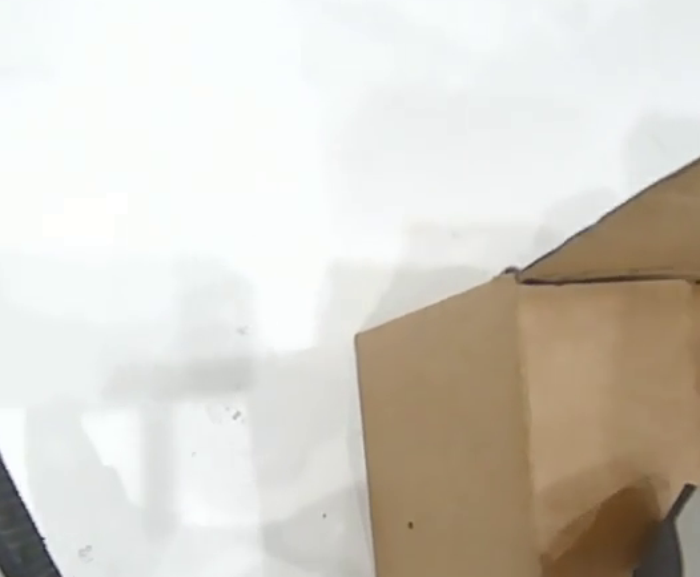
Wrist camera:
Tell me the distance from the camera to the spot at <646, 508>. 11.9 centimeters.
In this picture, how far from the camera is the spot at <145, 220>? 17.5 centimeters.
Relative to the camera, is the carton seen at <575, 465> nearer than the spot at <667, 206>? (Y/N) N.
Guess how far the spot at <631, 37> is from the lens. 25.0 centimeters.
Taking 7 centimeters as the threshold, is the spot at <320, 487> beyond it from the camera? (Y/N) Y.
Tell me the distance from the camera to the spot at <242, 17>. 19.7 centimeters.
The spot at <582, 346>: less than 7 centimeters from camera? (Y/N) N.
